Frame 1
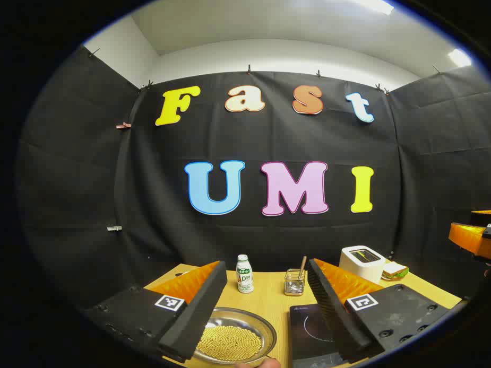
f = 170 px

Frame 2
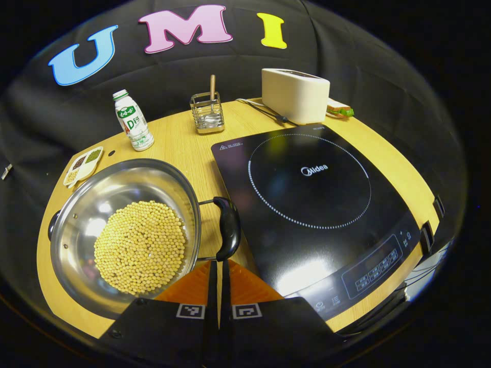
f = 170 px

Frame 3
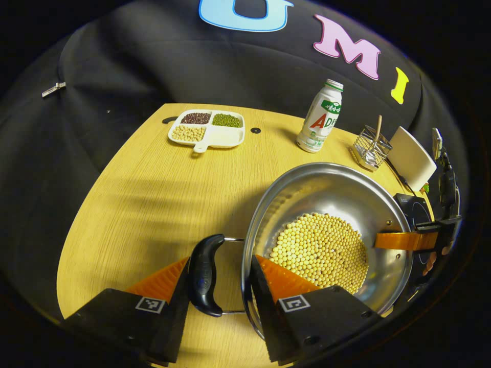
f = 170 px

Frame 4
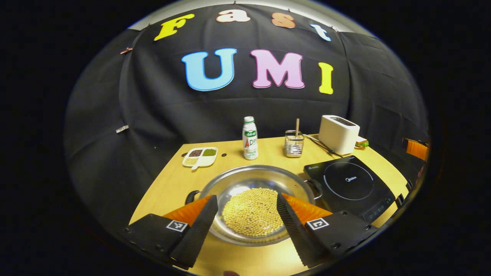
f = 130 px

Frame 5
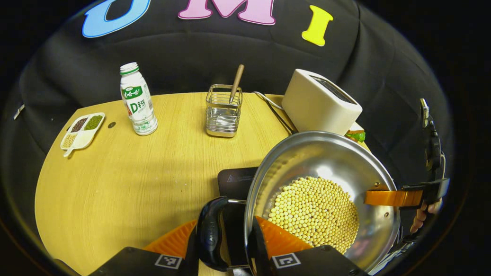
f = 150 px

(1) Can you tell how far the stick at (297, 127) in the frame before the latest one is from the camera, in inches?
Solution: 22 in.
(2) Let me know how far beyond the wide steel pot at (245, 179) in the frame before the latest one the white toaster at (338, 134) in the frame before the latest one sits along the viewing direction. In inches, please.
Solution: 3 in.
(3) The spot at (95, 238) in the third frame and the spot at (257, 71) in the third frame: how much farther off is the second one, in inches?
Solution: 12 in.
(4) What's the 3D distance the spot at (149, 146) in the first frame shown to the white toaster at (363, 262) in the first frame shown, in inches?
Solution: 52 in.
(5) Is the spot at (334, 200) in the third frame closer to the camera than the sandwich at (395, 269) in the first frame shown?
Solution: Yes.
